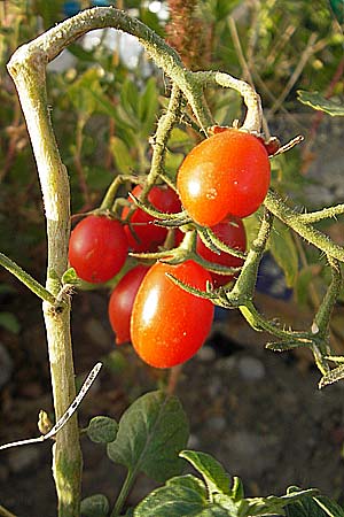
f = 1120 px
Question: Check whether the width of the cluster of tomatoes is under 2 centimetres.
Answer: no

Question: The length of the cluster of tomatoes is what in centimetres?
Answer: 8.4 centimetres

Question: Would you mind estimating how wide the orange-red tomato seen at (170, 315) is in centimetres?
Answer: 2.7 centimetres

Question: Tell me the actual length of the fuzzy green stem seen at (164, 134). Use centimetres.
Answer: 3.1 centimetres

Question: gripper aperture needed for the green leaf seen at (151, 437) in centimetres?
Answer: 2.6 centimetres

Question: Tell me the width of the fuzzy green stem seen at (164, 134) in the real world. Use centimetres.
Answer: 0.4 centimetres

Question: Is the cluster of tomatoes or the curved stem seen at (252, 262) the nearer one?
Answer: the curved stem

